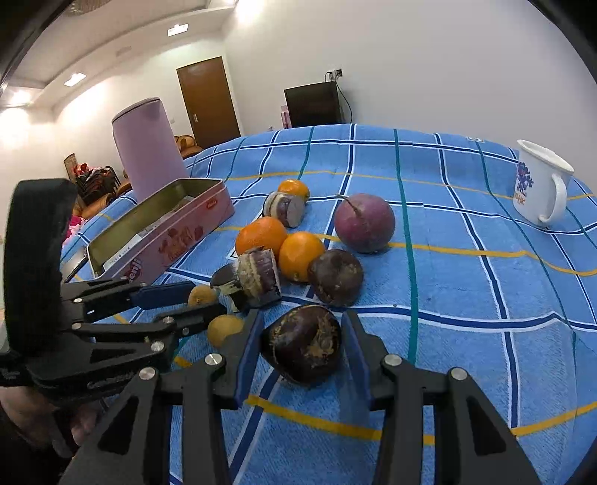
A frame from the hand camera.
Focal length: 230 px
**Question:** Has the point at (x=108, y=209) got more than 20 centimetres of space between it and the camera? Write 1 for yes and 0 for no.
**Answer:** 1

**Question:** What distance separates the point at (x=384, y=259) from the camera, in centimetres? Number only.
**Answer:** 18.3

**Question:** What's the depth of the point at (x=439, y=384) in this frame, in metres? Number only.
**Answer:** 0.061

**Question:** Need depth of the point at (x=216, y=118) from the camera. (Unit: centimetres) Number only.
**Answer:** 351.3

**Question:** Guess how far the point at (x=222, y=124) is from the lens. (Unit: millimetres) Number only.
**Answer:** 3641

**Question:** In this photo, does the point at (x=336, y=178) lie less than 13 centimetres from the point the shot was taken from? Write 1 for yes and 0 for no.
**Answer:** 0

